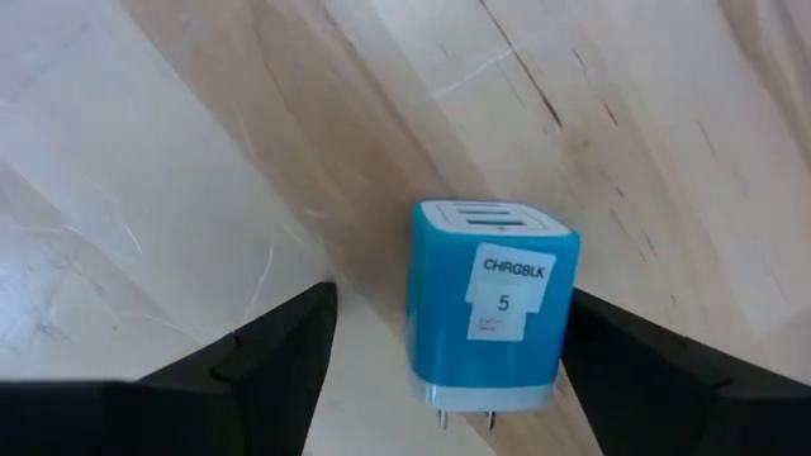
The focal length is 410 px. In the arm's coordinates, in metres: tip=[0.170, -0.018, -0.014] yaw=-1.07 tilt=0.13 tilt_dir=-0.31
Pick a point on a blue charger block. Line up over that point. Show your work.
Blue charger block: pixel (494, 251)
Spot straight below the gripper: (446, 300)
Gap right in the picture ≈ 0.004 m
Gap up in the picture ≈ 0.023 m
Picture right, in the arm's axes = (cos(yaw), sin(yaw)) = (cos(-1.07), sin(-1.07)) = (0.480, -0.877)
Picture up, in the arm's axes = (-sin(yaw), cos(yaw)) = (0.877, 0.480)
Move = gap right × picture right + gap up × picture up = 0.004 × (0.480, -0.877) + 0.023 × (0.877, 0.480) = (0.022, 0.008) m
Goal = tip + move = (0.170, -0.018) + (0.022, 0.008) = (0.192, -0.010) m
Length of the move = √(0.022² + 0.008²) = 0.023 m
Lined up before moving (within 0.02 m)? 0.023 ≥ 0.02, so no
